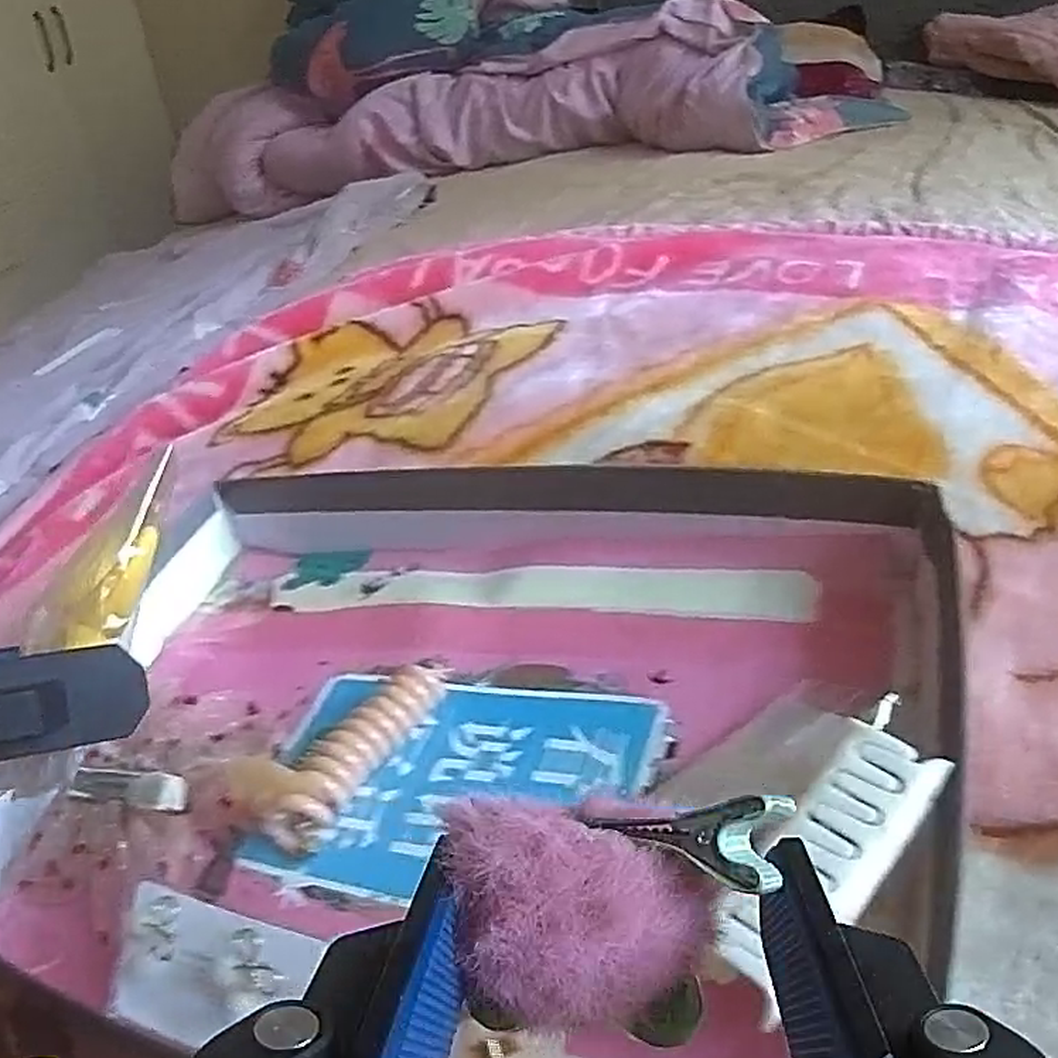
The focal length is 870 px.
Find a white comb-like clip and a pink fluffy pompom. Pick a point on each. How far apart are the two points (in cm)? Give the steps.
White comb-like clip: pixel (874, 789), depth ≈ 18.3 cm
Pink fluffy pompom: pixel (583, 922), depth ≈ 10.1 cm
Difference in the image plane ≈ 6.0 cm
Depth difference = 18.3 - 10.1 = 8.2 cm
Distance = √(difference in the image plane² + depth difference²) = √(6.0² + 8.2²) = 10.2 cm
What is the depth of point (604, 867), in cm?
10.5
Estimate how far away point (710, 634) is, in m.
0.285
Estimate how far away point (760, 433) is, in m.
0.383
